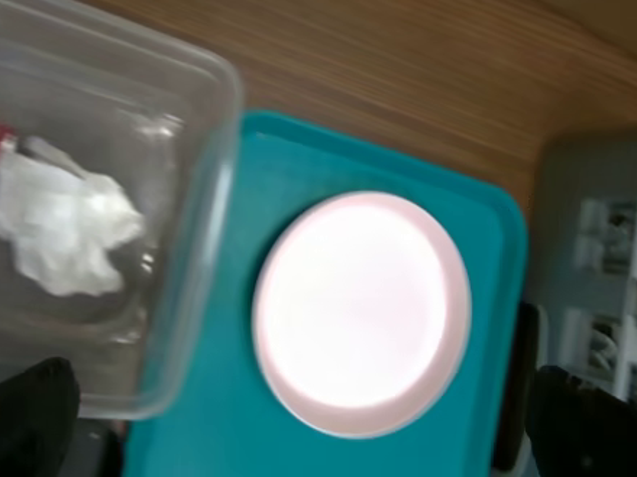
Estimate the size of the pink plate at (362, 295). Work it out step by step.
True size ≈ 19.0 cm
Edges: (361, 192), (361, 437)
Size in pixels = 437 - 192 = 245 px
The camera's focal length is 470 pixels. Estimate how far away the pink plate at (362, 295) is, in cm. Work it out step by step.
Depth = focal length * true size / size in pixels = 470 * 19.0 / 245 = 36.4 cm
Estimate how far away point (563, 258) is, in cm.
41.3
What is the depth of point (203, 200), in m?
0.245
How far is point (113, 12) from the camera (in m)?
0.322
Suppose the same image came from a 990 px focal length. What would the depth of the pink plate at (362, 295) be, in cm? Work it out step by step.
Depth = focal length * true size / size in pixels = 990 * 19.0 / 245 = 76.8 cm
